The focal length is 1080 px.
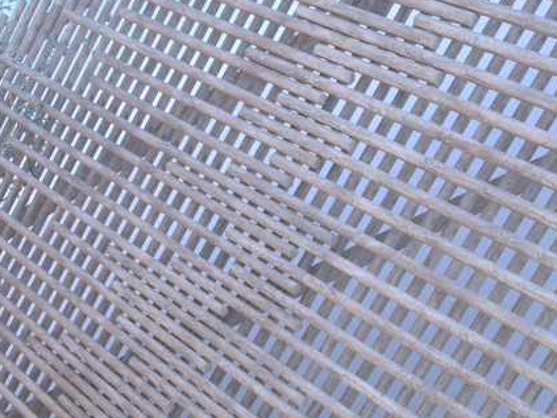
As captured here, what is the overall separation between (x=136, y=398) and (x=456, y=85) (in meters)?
1.23

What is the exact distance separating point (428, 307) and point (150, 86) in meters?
1.49

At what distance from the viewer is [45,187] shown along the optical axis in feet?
13.2

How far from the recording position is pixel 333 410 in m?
2.79

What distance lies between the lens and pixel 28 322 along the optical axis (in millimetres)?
3786

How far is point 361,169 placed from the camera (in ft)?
10.2

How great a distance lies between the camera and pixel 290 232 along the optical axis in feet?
10.4

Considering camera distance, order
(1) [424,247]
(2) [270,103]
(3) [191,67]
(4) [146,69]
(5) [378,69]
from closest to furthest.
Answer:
(5) [378,69]
(2) [270,103]
(3) [191,67]
(4) [146,69]
(1) [424,247]

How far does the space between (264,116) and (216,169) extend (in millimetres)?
253

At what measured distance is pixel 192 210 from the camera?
11.8 ft

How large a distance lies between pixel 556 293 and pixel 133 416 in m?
1.33

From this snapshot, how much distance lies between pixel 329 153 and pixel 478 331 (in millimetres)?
734

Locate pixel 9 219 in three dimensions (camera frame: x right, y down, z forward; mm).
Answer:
(-946, 48, 4095)

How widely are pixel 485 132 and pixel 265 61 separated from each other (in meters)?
0.83

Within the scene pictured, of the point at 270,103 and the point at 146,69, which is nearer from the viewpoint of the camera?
the point at 270,103

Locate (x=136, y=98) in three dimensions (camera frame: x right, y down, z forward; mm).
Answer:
(-458, -324, 3894)

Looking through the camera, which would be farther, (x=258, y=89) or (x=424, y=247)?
(x=424, y=247)

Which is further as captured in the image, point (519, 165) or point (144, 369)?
point (144, 369)

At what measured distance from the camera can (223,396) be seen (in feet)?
10.0

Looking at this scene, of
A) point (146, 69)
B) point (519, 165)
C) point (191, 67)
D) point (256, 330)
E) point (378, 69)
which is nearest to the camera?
point (519, 165)

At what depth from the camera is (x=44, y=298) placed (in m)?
3.90

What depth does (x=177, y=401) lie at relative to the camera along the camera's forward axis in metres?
3.17

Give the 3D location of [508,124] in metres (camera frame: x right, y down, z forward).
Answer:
(0.56, -0.19, 2.85)
